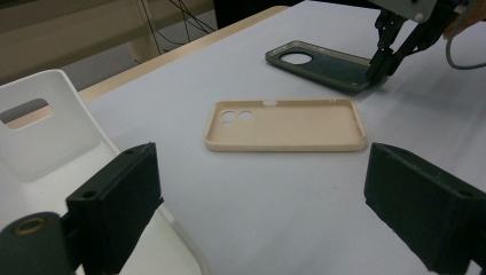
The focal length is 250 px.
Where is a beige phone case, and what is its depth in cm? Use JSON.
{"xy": [287, 124], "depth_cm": 29.0}
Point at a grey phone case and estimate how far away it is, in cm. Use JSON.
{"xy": [327, 64], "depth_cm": 37.5}
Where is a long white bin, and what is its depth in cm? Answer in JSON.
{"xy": [39, 125], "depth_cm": 24.6}
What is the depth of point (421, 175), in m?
0.071
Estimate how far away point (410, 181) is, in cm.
7.5
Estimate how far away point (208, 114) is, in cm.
32.4
